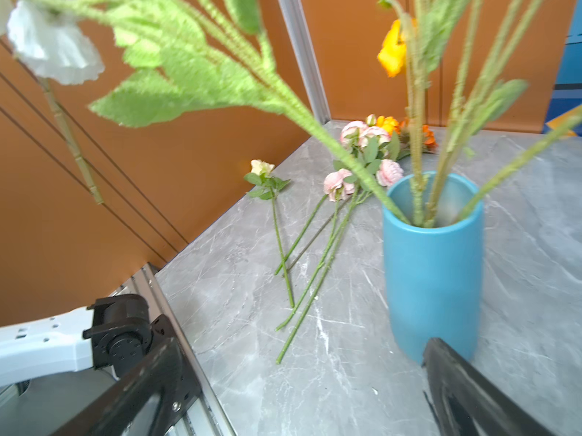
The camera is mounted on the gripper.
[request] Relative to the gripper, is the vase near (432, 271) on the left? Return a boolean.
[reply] false
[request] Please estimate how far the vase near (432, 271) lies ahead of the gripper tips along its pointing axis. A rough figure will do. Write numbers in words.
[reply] nine centimetres
